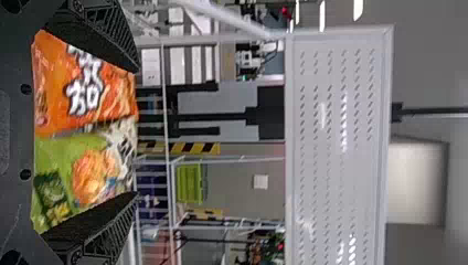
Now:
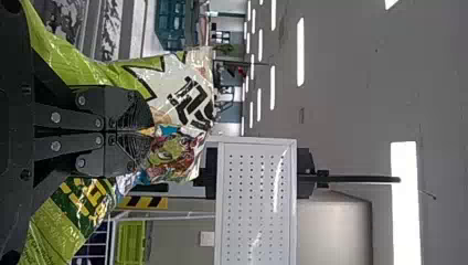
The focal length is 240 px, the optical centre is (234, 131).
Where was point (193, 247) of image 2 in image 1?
[248, 189]
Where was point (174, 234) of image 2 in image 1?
[229, 177]
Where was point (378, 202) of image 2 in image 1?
[457, 140]
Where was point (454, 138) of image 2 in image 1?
out of view
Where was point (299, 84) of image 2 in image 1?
[356, 17]
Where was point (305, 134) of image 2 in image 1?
hidden
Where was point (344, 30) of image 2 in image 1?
out of view
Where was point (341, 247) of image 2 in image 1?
[407, 192]
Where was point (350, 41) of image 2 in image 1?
out of view
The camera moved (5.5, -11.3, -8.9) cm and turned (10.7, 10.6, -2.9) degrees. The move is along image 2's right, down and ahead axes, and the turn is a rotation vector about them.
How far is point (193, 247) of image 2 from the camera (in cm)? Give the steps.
Match in image 1: (248, 189)
Lens distortion: small
With the camera's turn undone = (248, 189) rotated by (-10.7, -10.6, 2.9) degrees = (198, 240)
Shift in y = 240 − 247 = -7 px, too small to triangulate
Depth by eye ≈ 211.8 cm
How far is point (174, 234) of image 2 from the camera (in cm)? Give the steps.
Match in image 1: (229, 177)
Lens distortion: small
With the camera's turn undone = (229, 177) rotated by (-10.7, -10.6, 2.9) degrees = (178, 226)
Shift in y = 226 − 234 = -8 px, too small to triangulate
Depth by eye ≈ 211.9 cm
